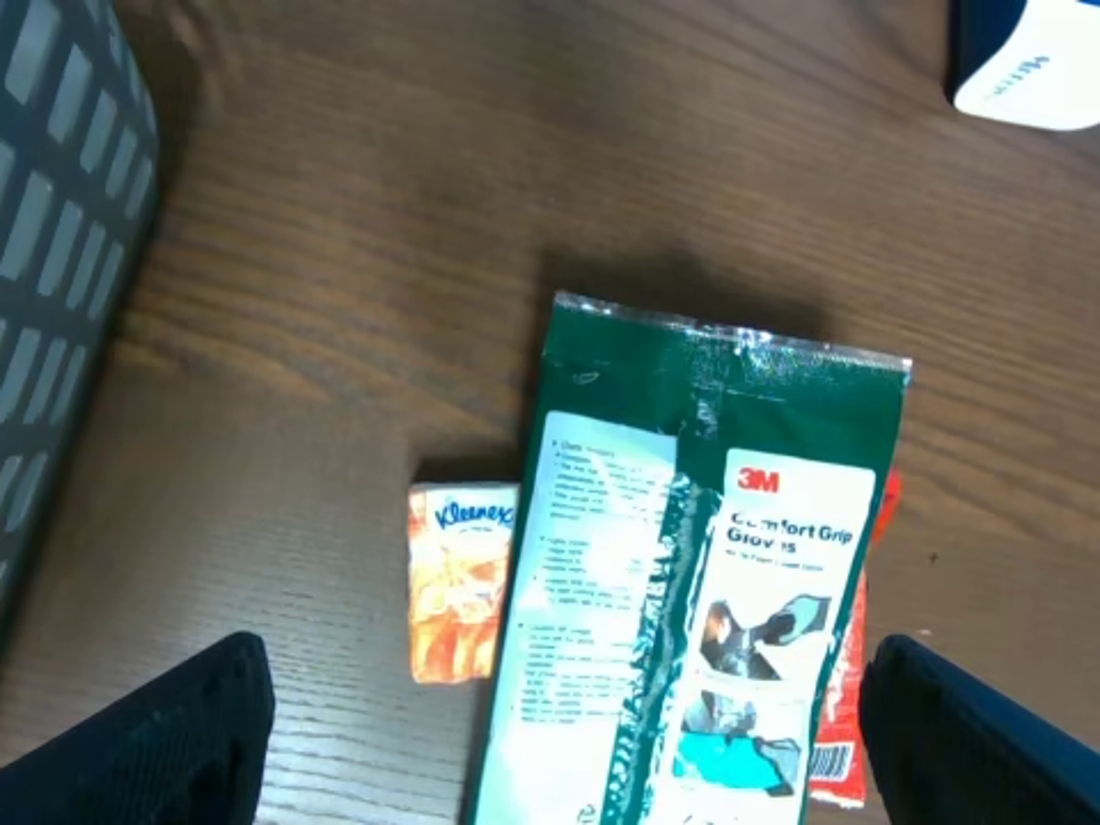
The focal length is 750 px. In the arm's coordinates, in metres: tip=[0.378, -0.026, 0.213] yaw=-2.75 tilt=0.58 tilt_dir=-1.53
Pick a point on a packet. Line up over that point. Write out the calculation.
Packet: at (716, 438)
Where the gripper would land: (444, 545)
Offset right in the image ≈ 0.098 m
Offset up in the image ≈ 0.042 m
Image right, in the arm's axes = (cos(yaw), sin(yaw)) = (cos(-2.75), sin(-2.75)) = (-0.924, -0.382)
Image up, in the arm's axes = (-sin(yaw), cos(yaw)) = (0.382, -0.924)
Move = offset right * image right + offset up * image up = 0.098 * (-0.924, -0.382) + 0.042 * (0.382, -0.924) = (-0.075, -0.076) m
New position = tip + move = (0.378, -0.026) + (-0.075, -0.076) = (0.303, -0.102) m
Distance to move = sqrt((-0.075)^2 + (-0.076)^2) = 0.107 m
Lined up to begin with (within 0.02 m)? 0.107 >= 0.02, so no
